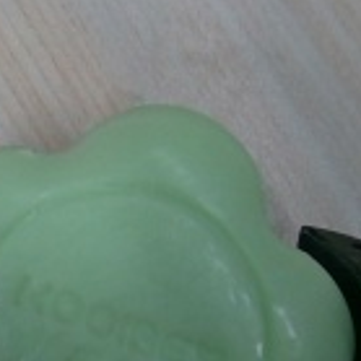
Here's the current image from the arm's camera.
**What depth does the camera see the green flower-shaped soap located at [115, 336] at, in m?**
0.06 meters from the camera.

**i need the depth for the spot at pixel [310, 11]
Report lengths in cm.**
Roughly 12 centimeters from the viewpoint.

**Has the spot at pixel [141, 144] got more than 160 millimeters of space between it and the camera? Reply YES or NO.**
NO

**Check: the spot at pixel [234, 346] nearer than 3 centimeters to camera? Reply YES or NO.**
NO

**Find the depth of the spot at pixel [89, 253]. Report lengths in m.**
0.06 meters from the camera.

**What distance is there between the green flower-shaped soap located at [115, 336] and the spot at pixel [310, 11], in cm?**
Approximately 8 centimeters.

